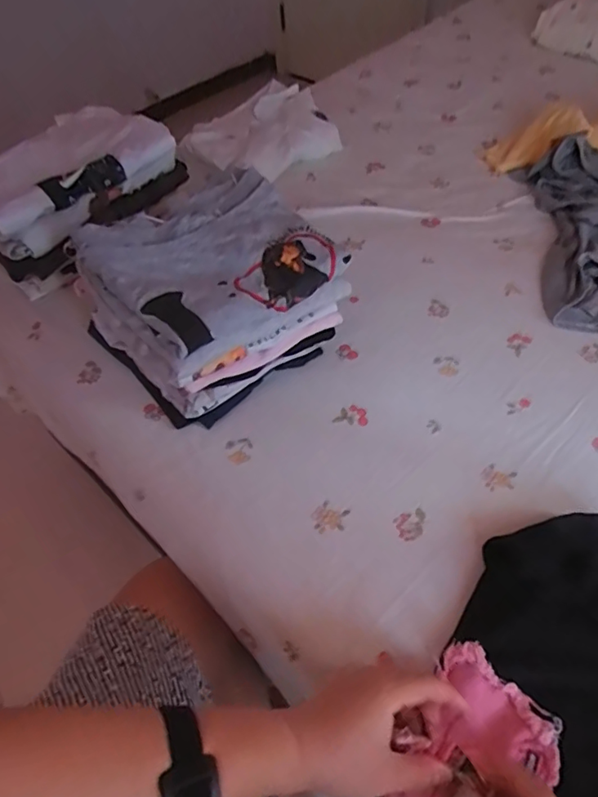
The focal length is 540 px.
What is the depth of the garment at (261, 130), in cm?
95.3
